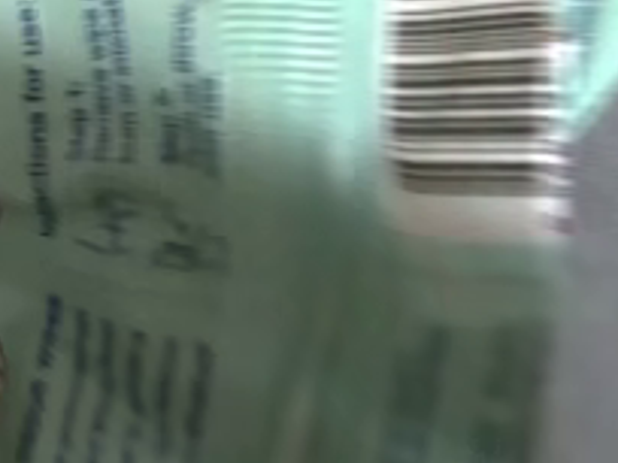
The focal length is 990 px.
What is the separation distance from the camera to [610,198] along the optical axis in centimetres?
11.3

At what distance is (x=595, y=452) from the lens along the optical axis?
0.122 m

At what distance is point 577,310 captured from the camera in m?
0.117

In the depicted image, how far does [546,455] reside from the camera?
121 mm
